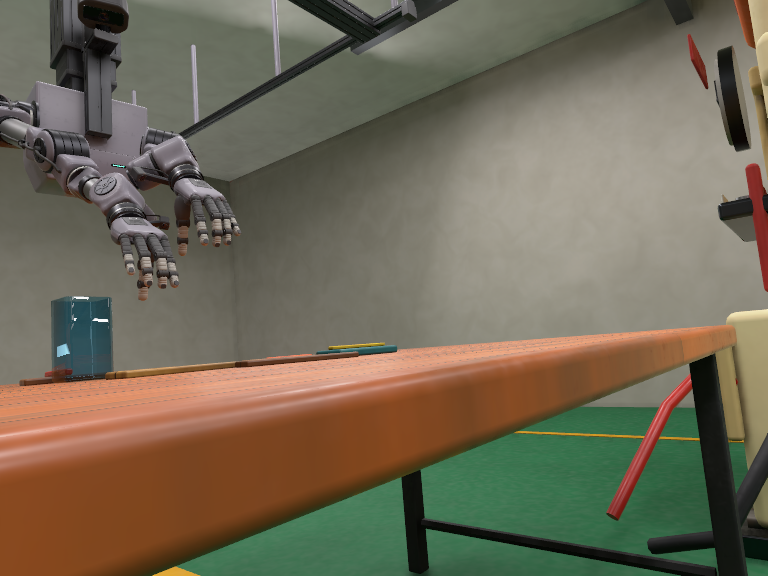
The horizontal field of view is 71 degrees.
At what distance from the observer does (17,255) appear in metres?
7.585

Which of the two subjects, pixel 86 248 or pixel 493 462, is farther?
pixel 86 248

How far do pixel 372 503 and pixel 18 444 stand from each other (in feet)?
9.922

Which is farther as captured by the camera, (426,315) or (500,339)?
(426,315)

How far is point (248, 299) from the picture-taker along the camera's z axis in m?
10.061

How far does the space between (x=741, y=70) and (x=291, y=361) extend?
6057 mm

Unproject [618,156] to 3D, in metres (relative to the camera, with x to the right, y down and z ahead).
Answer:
(2.602, -1.459, 5.918)

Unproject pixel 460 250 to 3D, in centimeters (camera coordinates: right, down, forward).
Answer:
(102.7, -50.4, 716.3)

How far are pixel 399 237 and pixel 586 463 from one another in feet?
15.991

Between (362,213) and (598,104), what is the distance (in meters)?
3.682

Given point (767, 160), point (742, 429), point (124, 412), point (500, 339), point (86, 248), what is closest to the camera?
point (124, 412)

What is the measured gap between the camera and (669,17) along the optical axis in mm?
5640

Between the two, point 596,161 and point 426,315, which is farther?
point 426,315

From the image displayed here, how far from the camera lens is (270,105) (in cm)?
751.1

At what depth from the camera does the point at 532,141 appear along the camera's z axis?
6566mm

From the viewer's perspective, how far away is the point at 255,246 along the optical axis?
32.748 ft

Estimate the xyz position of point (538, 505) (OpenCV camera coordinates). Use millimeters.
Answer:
(780, 1098, 2693)

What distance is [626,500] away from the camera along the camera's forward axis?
5.985 feet

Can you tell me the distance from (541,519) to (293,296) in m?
7.215

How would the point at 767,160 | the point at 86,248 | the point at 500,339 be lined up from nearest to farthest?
the point at 767,160 → the point at 500,339 → the point at 86,248

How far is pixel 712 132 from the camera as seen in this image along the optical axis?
5.354 m

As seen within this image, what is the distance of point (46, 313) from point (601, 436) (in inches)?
297.93

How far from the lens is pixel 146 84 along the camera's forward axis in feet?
21.929
